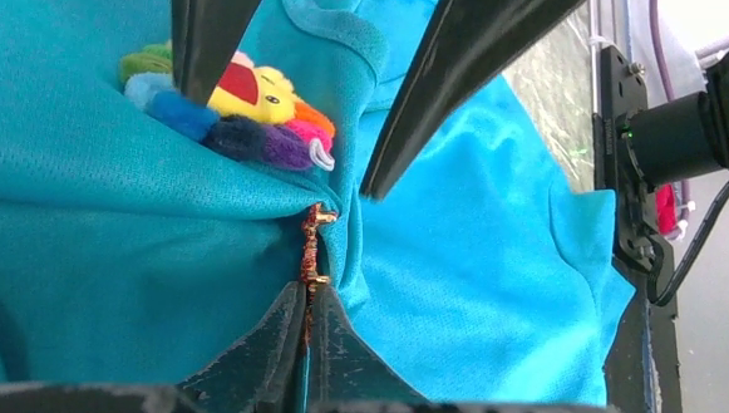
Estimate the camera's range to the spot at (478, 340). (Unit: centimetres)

around 23.6 centimetres

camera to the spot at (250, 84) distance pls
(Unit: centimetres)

around 16.4 centimetres

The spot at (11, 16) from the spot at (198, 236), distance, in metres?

around 0.077 metres

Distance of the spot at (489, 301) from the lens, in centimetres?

around 24.6 centimetres

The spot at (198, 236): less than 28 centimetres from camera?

yes

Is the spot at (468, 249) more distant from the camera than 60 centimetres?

no

